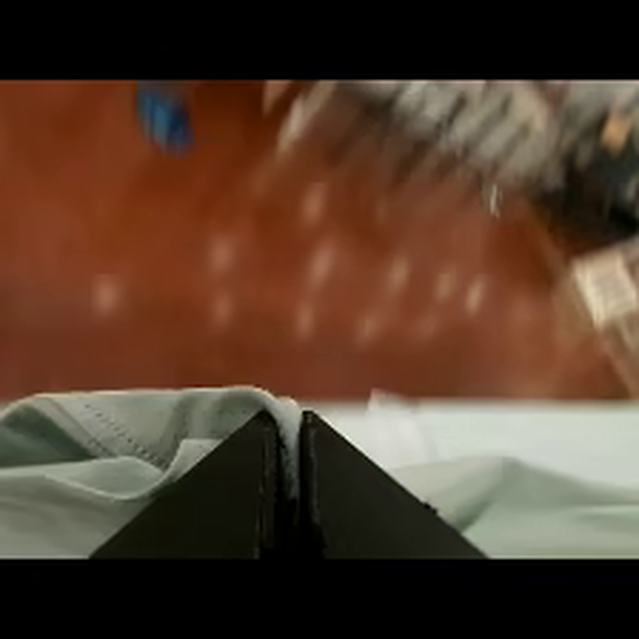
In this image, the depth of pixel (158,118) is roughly 1.7 m.
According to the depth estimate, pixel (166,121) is 1.7 m from the camera.
